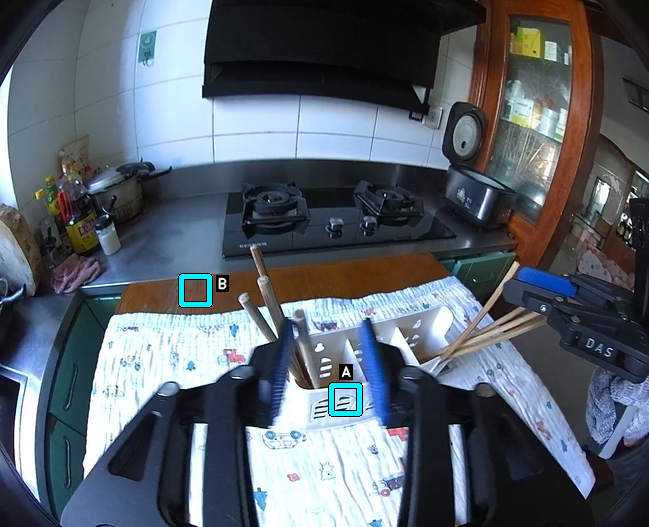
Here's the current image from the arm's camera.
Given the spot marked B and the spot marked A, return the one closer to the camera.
the spot marked A
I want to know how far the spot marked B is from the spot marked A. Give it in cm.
about 38.2 centimeters
